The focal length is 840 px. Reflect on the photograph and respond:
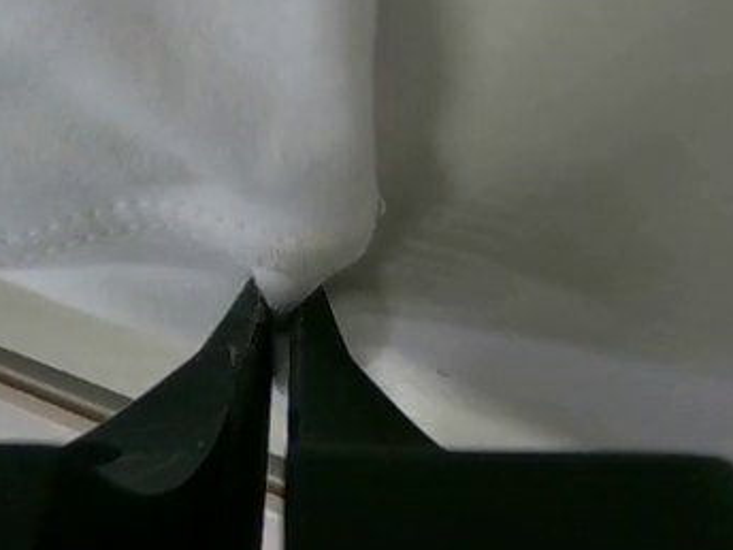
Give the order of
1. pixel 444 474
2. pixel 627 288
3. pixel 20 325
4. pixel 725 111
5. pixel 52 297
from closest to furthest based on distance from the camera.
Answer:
pixel 444 474, pixel 725 111, pixel 627 288, pixel 52 297, pixel 20 325

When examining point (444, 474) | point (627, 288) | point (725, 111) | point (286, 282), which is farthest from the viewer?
point (286, 282)

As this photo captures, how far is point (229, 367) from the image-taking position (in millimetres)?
103

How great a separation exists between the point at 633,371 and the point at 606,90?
0.170 ft

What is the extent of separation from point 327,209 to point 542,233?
1.20 inches

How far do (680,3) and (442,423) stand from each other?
10.0cm

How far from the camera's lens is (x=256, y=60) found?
10.7cm

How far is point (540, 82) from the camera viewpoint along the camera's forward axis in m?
0.096

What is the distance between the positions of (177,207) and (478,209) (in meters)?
0.053

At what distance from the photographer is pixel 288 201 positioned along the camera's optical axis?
0.405 feet

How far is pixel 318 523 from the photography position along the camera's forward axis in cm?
3.3

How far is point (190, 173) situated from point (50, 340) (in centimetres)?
10.3

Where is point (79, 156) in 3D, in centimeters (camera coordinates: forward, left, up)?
(14.1, 5.0, 2.0)

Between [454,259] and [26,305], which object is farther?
[26,305]

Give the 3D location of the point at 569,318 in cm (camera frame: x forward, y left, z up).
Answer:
(12.6, -3.0, -0.6)

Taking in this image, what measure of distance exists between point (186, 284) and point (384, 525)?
0.131 metres

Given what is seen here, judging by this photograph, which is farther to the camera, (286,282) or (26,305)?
(26,305)

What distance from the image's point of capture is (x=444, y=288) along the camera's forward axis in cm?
13.2

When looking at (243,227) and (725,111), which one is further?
(243,227)

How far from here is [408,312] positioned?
141 mm

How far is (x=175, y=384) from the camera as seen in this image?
0.097 m

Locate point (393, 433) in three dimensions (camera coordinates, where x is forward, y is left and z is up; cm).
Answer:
(8.5, -0.3, -1.6)

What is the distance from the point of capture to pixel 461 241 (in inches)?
4.82
